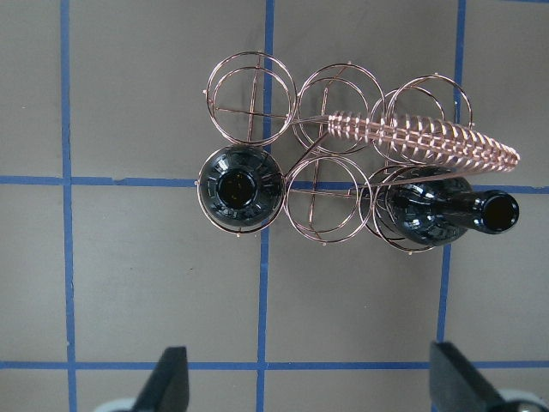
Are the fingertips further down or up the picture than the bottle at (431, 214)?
down
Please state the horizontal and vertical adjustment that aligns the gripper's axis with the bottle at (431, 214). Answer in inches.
4.6 in right; 1.4 in up
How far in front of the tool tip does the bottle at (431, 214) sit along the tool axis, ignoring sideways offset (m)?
0.171 m
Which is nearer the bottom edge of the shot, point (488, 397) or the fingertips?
point (488, 397)
